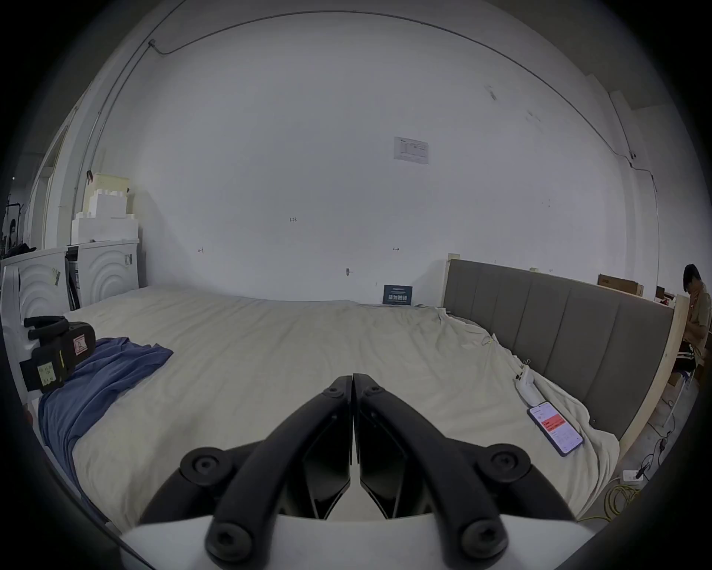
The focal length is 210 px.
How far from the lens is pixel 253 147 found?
1.041 meters

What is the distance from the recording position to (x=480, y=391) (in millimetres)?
422

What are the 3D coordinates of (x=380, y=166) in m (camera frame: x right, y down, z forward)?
(0.142, -0.708, 1.120)

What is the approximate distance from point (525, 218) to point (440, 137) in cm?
88.4

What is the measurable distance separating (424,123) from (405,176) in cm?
44.2

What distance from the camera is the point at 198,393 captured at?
33.5 centimetres

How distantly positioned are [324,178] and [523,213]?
1.467m

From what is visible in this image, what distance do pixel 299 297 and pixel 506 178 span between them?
167.6 centimetres

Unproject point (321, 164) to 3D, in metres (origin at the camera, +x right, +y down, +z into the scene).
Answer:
(-0.205, -0.709, 1.098)

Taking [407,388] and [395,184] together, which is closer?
[407,388]

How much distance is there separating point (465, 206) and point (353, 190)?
2.401 feet

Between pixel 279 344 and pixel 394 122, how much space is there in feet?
4.543

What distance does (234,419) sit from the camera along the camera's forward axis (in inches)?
11.88

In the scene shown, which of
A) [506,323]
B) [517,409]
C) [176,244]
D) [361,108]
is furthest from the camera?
[176,244]

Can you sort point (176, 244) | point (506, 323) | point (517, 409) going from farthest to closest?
point (176, 244), point (506, 323), point (517, 409)

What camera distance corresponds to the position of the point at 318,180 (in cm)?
111.6

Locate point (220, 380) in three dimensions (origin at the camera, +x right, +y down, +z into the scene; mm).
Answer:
(-321, 223, 398)

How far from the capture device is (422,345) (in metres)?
0.676

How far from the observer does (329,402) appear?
3.03 inches

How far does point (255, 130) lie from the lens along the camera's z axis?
101.7 cm

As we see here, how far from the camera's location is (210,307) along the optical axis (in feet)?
2.821

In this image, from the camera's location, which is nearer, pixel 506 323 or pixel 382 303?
pixel 506 323

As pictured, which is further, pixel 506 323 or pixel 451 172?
pixel 451 172
